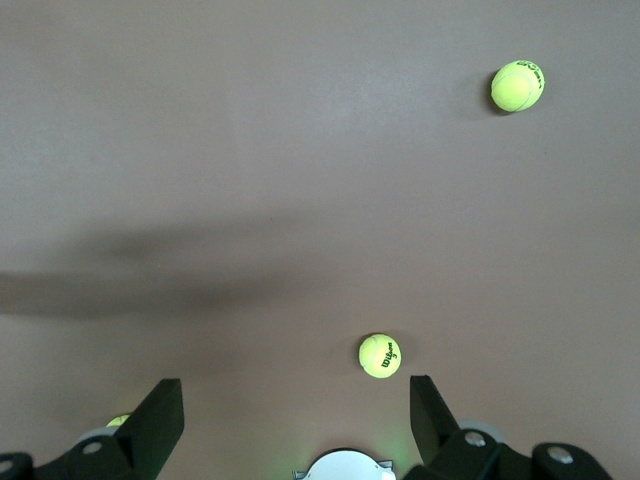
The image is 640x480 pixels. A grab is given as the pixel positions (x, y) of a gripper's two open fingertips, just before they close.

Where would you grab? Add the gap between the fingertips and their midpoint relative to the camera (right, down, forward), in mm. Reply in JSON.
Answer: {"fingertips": [[353, 360], [403, 345]], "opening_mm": 87, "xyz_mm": [94, 185, 643]}

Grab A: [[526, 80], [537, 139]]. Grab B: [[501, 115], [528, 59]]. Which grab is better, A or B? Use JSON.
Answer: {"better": "B", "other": "finger_hits_object"}

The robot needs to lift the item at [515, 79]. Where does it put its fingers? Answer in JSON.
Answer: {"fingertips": [[508, 56], [519, 117]]}

